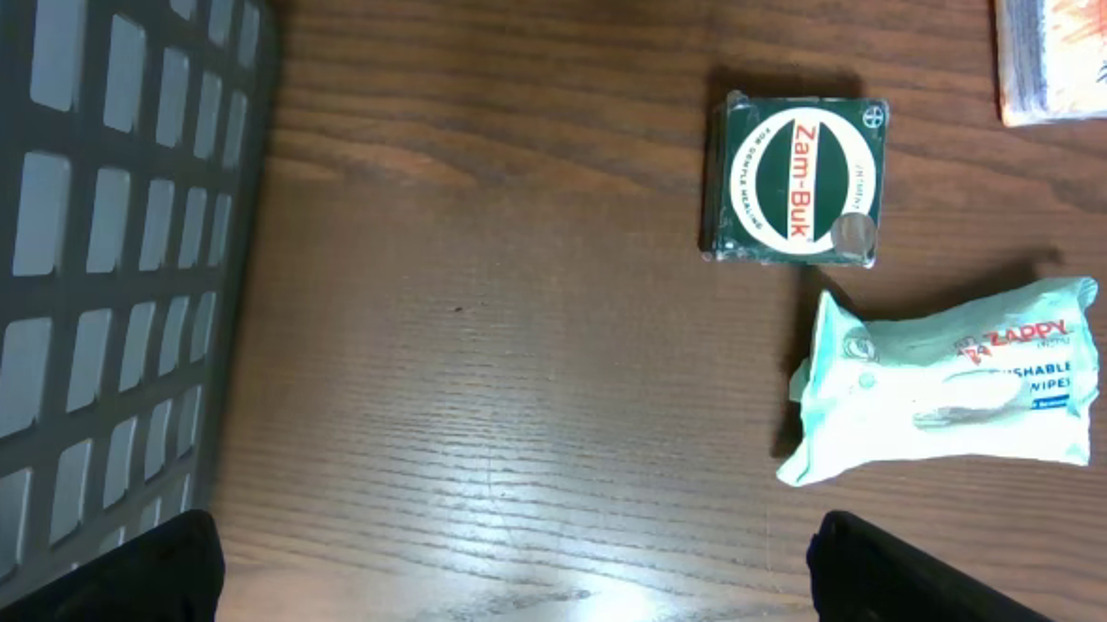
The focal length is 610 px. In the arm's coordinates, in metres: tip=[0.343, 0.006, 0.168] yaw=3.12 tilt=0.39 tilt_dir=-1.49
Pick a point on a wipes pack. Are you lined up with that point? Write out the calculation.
Wipes pack: pixel (966, 380)
Going straight down, the gripper lands at: (524, 380)
Gap right in the image: about 0.166 m
Gap up in the image: about 0.009 m
Image right, in the arm's axes = (cos(yaw), sin(yaw)) = (cos(3.12), sin(3.12)) = (-1.000, 0.022)
Image up, in the arm's axes = (-sin(yaw), cos(yaw)) = (-0.022, -1.000)
Move = gap right * image right + gap up * image up = 0.166 * (-1.000, 0.022) + 0.009 * (-0.022, -1.000) = (-0.166, -0.005) m
Target = tip + move = (0.343, 0.006) + (-0.166, -0.005) = (0.177, 0.001) m
Length of the move = sqrt((-0.166)^2 + (-0.005)^2) = 0.166 m
Lined up (within 0.02 m)? 0.166 >= 0.02, so no
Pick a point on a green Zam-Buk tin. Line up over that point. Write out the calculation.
Green Zam-Buk tin: pixel (795, 162)
Going straight down, the gripper lands at: (524, 380)
Gap right in the image: about 0.103 m
Gap up in the image: about 0.090 m
Image right, in the arm's axes = (cos(yaw), sin(yaw)) = (cos(3.12), sin(3.12)) = (-1.000, 0.022)
Image up, in the arm's axes = (-sin(yaw), cos(yaw)) = (-0.022, -1.000)
Move = gap right * image right + gap up * image up = 0.103 * (-1.000, 0.022) + 0.090 * (-0.022, -1.000) = (-0.105, -0.088) m
Target = tip + move = (0.343, 0.006) + (-0.105, -0.088) = (0.238, -0.082) m
Length of the move = sqrt((-0.105)^2 + (-0.088)^2) = 0.137 m
Lined up before moving (within 0.02 m)? 0.137 >= 0.02, so no
